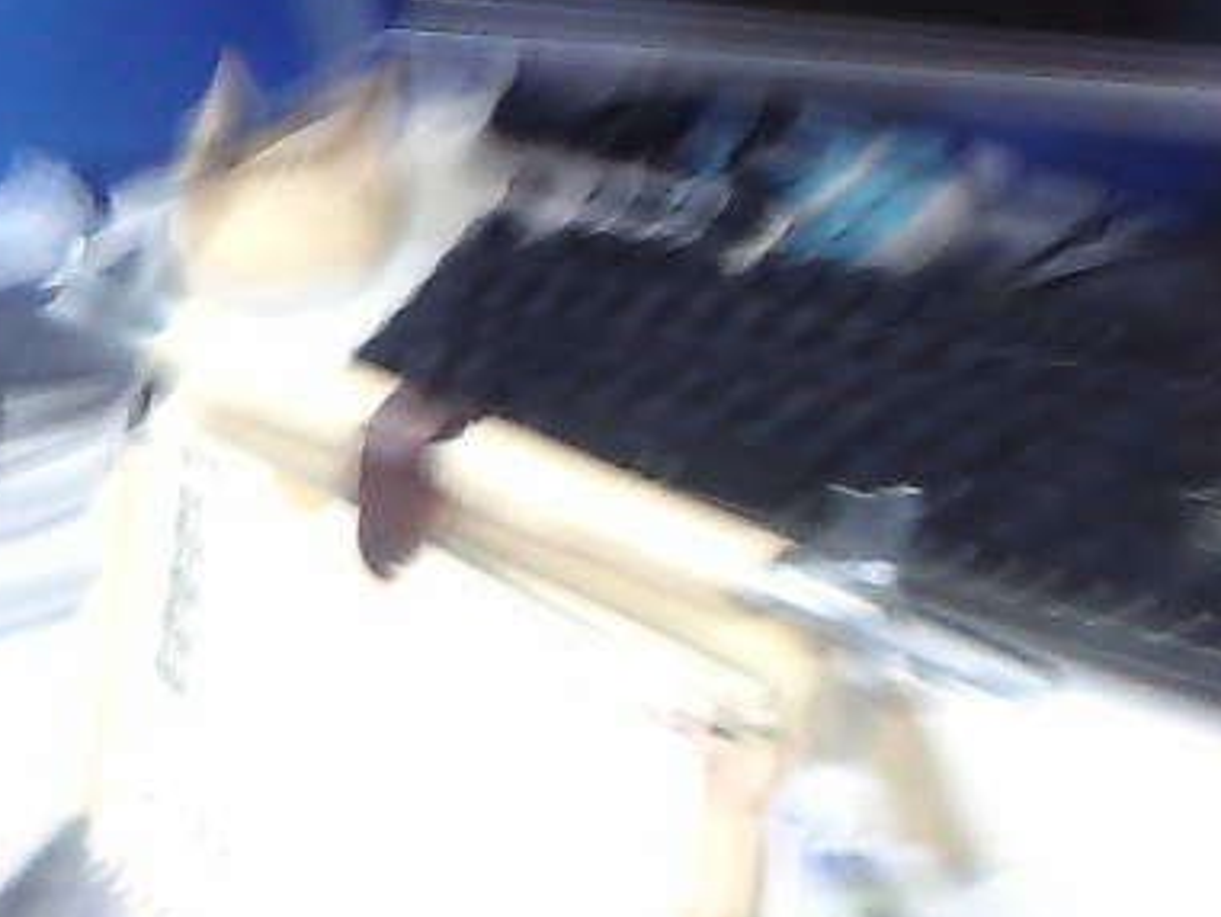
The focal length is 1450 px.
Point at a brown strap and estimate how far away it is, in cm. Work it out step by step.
Position in the image: (395, 492)
Endpoints: (368, 569), (427, 393)
Apparent size = sqrt((427 - 368)**2 + (569 - 393)**2) = 186 px
True size ~ 3.8 cm
Depth = focal length * true size / apparent size = 1450 * 3.8 / 186 = 29.6 cm
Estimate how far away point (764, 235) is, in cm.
54.5
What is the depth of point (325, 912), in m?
0.313
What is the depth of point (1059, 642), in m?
0.397
